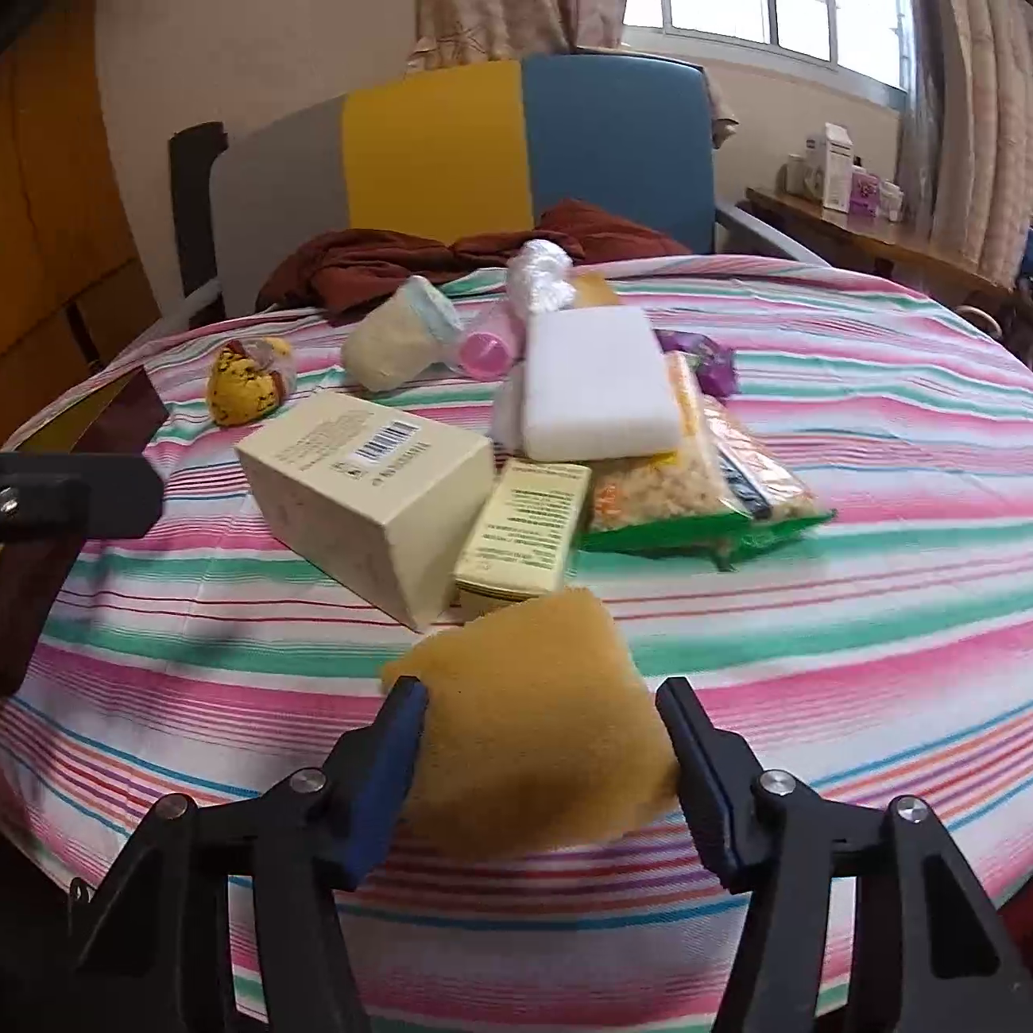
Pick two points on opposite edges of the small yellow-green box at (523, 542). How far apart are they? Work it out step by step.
True span ≈ 3.3 cm
Edge pixels: (471, 530), (570, 554)
Span in pixels = √((570 − 471)² + (554 − 530)²) = 102 px
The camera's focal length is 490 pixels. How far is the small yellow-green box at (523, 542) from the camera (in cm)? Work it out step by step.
Depth = focal length × true span / span in pixels = 490 × 3.3 / 102 = 15.9 cm
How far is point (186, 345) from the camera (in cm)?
45.5
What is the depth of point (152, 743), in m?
0.13
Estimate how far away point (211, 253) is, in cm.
86.1
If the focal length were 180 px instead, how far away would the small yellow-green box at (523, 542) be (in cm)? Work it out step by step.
Depth = focal length × true span / span in pixels = 180 × 3.3 / 102 = 5.8 cm
